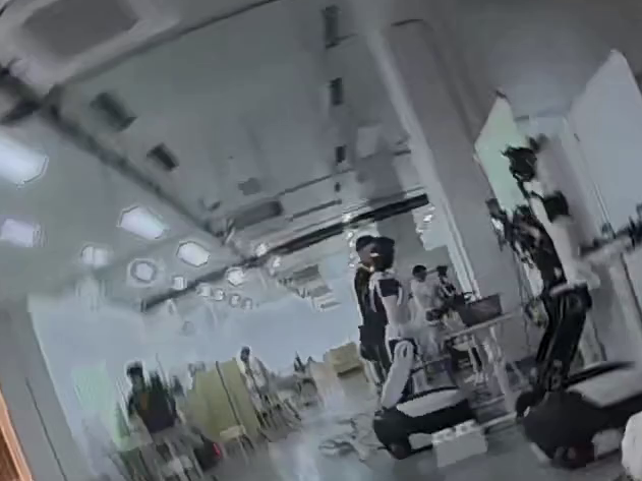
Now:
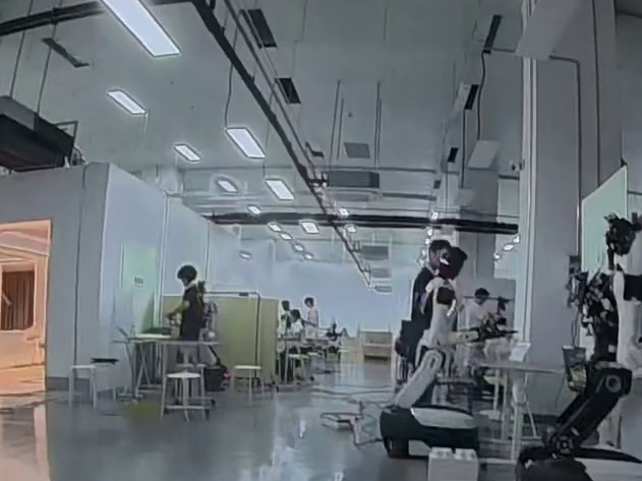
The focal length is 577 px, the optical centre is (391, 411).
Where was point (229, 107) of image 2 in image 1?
[114, 197]
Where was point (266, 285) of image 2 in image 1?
[218, 348]
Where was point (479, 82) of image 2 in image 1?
[338, 76]
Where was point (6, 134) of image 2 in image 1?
out of view
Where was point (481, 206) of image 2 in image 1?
[386, 190]
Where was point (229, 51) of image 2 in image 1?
[91, 145]
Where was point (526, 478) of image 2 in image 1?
[530, 426]
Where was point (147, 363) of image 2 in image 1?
[138, 469]
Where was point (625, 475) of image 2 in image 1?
[622, 384]
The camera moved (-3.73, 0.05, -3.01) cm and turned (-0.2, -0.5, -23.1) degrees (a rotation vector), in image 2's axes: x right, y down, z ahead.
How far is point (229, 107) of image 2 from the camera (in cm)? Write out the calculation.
Match in image 1: (114, 197)
Lens distortion: too large to triangulate
Depth by eye ≈ 642.8 cm
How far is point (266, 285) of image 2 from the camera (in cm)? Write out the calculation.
Match in image 1: (218, 348)
Lens distortion: small
Corrected for the turn = (218, 348) rotated by (0.2, 0.5, 23.1) degrees = (262, 284)
Disparity in x = 262 - 266 = -4 px, too small to triangulate
Depth by eye ≈ 687.2 cm
